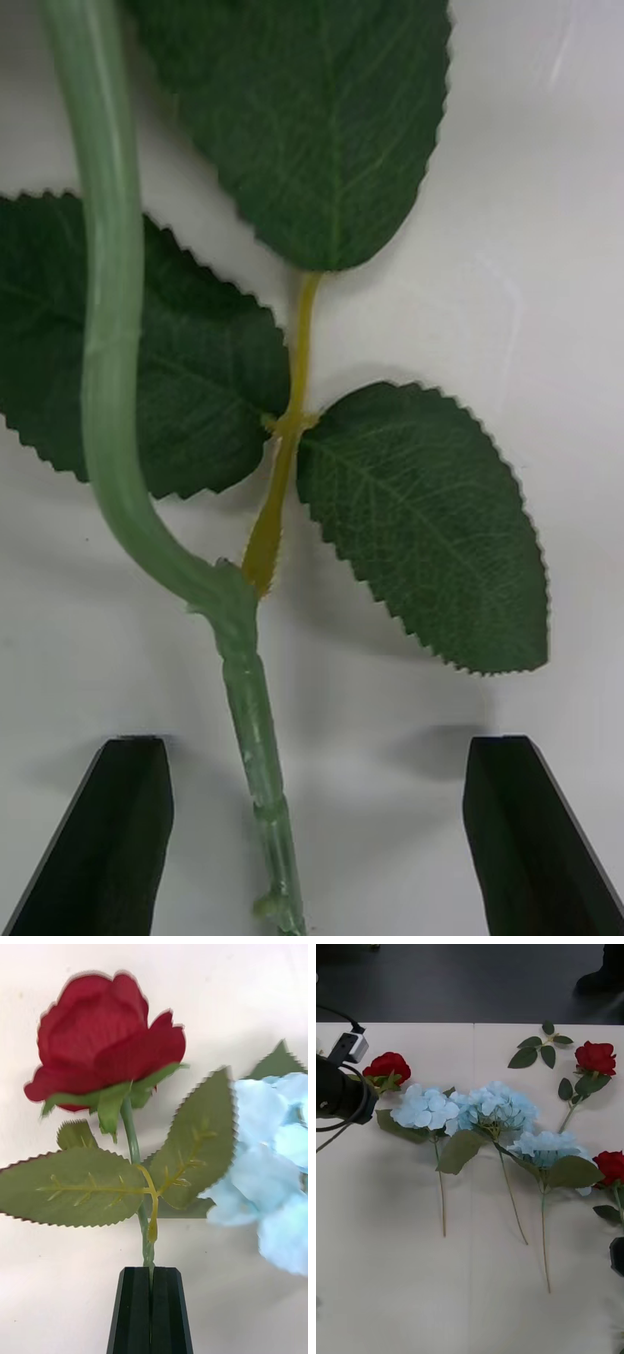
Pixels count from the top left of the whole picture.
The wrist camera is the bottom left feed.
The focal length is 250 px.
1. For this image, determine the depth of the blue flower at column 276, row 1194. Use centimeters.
About 12.7 cm.
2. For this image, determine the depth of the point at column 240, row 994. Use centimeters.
About 21.0 cm.
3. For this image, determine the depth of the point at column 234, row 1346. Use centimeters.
About 22.2 cm.
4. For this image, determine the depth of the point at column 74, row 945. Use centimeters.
About 19.0 cm.
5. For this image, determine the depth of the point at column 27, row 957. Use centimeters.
About 18.5 cm.
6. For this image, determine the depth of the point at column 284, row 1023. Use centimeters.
About 21.6 cm.
